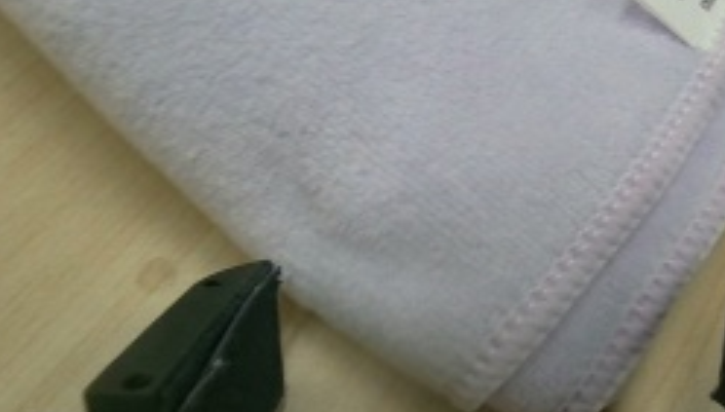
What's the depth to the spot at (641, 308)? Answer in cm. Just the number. 10.0
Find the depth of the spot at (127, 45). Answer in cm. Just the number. 10.7
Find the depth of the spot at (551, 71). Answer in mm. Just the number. 114
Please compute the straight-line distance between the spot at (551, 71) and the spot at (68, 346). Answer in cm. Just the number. 9.4
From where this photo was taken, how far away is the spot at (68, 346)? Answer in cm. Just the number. 10.7
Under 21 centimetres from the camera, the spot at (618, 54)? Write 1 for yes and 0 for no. 1
